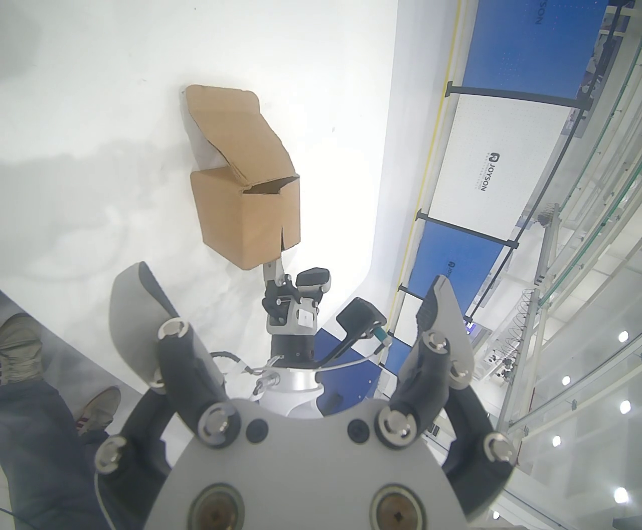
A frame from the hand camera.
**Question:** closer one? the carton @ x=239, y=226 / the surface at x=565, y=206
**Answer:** The carton @ x=239, y=226 is nearer the lens.

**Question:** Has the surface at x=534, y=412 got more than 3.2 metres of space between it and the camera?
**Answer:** Yes.

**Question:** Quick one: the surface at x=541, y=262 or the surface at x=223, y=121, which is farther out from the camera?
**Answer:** The surface at x=541, y=262, it's more distant.

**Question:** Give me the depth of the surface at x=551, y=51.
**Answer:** Its depth is about 1.7 metres.

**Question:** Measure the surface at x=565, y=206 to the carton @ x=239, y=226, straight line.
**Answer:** Straight line: 6.6 metres.

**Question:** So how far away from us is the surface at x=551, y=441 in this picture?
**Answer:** Roughly 4.6 metres from the viewpoint.

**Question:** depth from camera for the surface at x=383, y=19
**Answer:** The camera is 0.4 metres from the surface at x=383, y=19.

